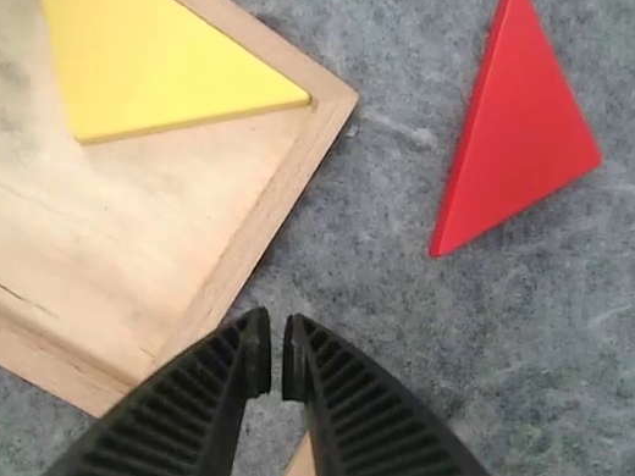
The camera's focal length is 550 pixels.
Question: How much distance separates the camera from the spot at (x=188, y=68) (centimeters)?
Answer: approx. 16.1 cm

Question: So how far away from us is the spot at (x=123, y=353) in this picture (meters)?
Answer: approx. 0.161 m

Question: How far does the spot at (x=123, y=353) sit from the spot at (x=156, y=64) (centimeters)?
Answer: approx. 8.5 cm

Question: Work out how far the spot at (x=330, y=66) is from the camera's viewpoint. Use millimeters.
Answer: approx. 179 mm

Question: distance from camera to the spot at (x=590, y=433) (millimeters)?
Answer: approx. 197 mm

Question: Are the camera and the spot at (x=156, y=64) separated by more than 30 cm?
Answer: no

